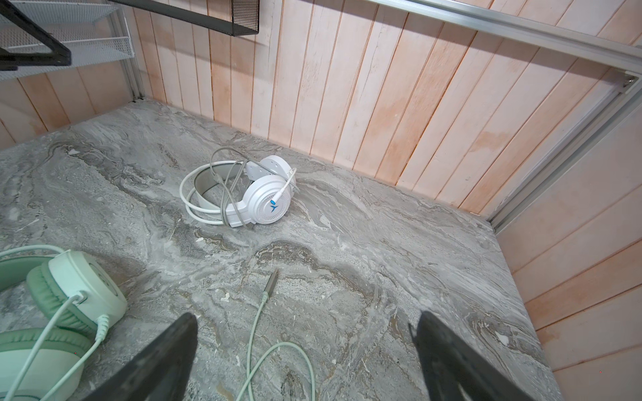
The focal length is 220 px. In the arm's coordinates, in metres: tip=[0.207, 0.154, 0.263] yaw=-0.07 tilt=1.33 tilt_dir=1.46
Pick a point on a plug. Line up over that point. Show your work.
Plug: pixel (272, 279)
Where the gripper would land: below the image
Offset right in the image ~ -0.014 m
Offset up in the image ~ 0.154 m
Image right, in the arm's axes = (cos(yaw), sin(yaw)) = (cos(-0.07), sin(-0.07)) = (0.998, -0.070)
Image up, in the arm's axes = (-sin(yaw), cos(yaw)) = (0.070, 0.998)
Move = offset right * image right + offset up * image up = -0.014 * (0.998, -0.070) + 0.154 * (0.070, 0.998) = (-0.003, 0.155) m
Target = tip + move = (0.207, 0.154) + (-0.003, 0.155) = (0.204, 0.309) m
Length of the move = sqrt((-0.003)**2 + 0.155**2) = 0.155 m
Already lined up (within 0.02 m)? 0.155 >= 0.02, so no
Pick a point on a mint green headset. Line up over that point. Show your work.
Mint green headset: pixel (80, 277)
Where the gripper would land: below the image
Offset right in the image ~ -0.219 m
Offset up in the image ~ 0.094 m
Image right, in the arm's axes = (cos(yaw), sin(yaw)) = (cos(-0.07), sin(-0.07)) = (0.998, -0.070)
Image up, in the arm's axes = (-sin(yaw), cos(yaw)) = (0.070, 0.998)
Move = offset right * image right + offset up * image up = -0.219 * (0.998, -0.070) + 0.094 * (0.070, 0.998) = (-0.212, 0.109) m
Target = tip + move = (0.207, 0.154) + (-0.212, 0.109) = (-0.005, 0.263) m
Length of the move = sqrt((-0.212)**2 + 0.109**2) = 0.238 m
Already lined up (within 0.02 m)? 0.238 >= 0.02, so no
